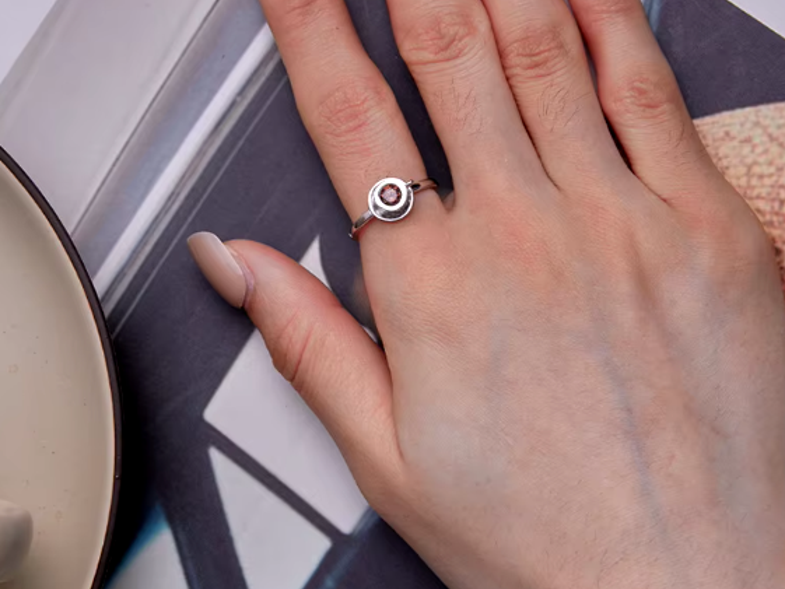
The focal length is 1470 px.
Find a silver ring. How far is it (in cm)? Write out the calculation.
Pixel: (391, 200)
Opposite edges: (351, 225), (433, 179)
Apparent span = √((433 - 351)² + (225 - 179)²) = 94 px
Actual span ≈ 1.9 cm
Distance = focal length · actual span / apparent span = 1470 · 1.9 / 94 = 29.7 cm
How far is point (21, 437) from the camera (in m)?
0.292
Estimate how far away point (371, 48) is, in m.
0.312
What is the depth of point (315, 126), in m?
0.305
